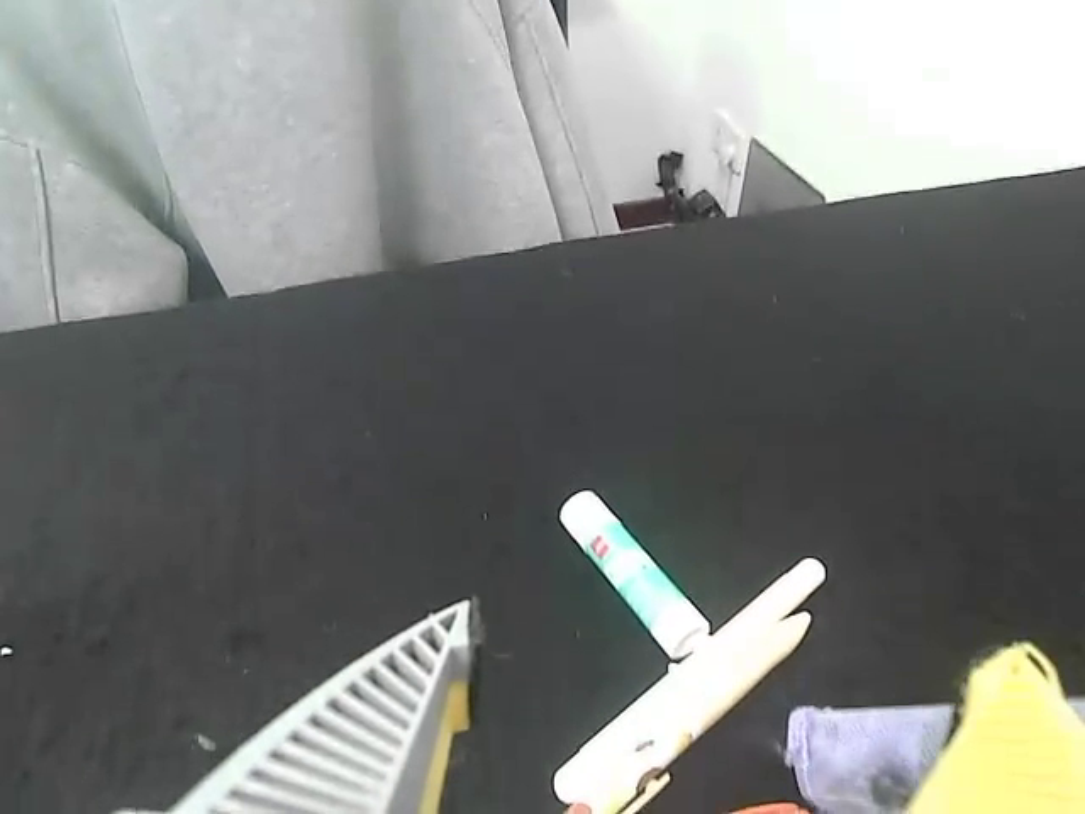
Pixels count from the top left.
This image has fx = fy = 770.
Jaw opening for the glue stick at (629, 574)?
2.0 cm.
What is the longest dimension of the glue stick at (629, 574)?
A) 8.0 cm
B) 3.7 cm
A)
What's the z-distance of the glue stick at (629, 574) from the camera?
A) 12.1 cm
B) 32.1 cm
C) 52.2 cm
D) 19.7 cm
B)
